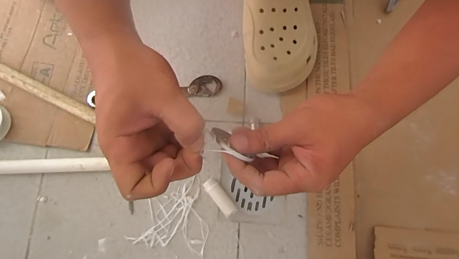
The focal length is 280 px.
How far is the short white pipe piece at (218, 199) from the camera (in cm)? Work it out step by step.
Edges: (206, 180), (233, 213)
Physical size ≈ 6.3 cm
Size in the image = √((233 - 206)² + (213 - 180)²) = 43 px
Depth = focal length × physical size / size in the image = 280 × 6.3 / 43 = 41.0 cm
